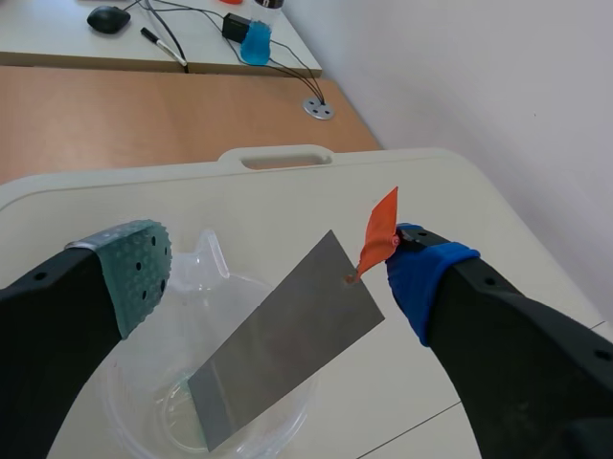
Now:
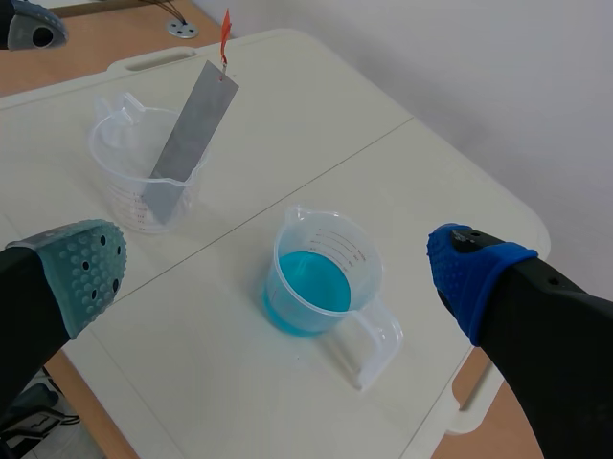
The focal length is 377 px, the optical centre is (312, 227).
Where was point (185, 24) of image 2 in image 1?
[323, 104]
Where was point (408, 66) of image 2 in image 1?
[592, 232]
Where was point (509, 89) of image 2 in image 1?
out of view
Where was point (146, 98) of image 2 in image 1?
[250, 210]
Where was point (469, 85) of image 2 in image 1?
out of view
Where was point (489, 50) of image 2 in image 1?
out of view
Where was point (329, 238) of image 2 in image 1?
out of view
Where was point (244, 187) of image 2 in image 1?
[343, 396]
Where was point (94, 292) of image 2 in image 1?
on the gripper
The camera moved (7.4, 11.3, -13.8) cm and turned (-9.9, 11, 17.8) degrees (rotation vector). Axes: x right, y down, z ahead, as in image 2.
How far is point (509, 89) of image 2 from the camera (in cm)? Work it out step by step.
In image 1: out of view, so can't triangulate
Estimated depth ~ 60.0 cm
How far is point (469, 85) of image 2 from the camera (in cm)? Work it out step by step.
In image 1: out of view, so can't triangulate
Estimated depth ~ 63.7 cm
